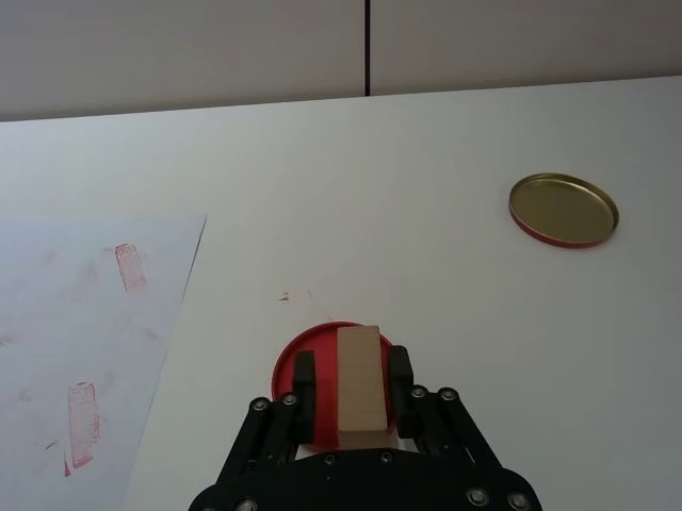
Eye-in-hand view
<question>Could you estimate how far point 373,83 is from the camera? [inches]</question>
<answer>about 15.2 in</answer>
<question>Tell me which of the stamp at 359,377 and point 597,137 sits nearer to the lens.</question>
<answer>the stamp at 359,377</answer>
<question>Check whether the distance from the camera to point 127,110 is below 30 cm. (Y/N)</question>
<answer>N</answer>
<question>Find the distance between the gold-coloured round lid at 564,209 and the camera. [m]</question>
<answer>about 0.282 m</answer>
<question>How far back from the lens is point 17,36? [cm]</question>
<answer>about 34.0 cm</answer>
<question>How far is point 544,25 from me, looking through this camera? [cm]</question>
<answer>about 35.3 cm</answer>
